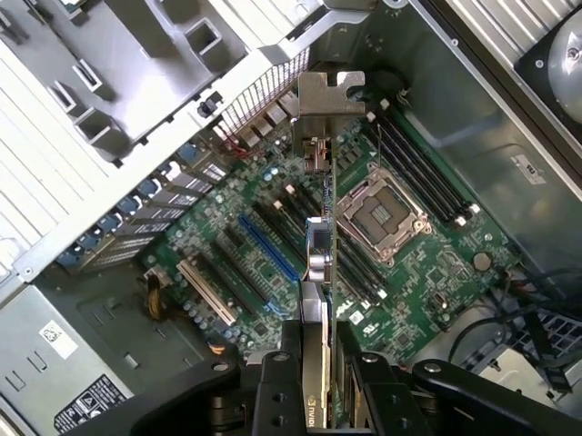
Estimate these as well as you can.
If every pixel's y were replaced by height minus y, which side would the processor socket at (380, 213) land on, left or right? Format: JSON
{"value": "right"}
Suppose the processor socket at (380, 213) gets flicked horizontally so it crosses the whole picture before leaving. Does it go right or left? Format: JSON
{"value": "left"}
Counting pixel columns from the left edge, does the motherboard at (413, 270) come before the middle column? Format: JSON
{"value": "no"}
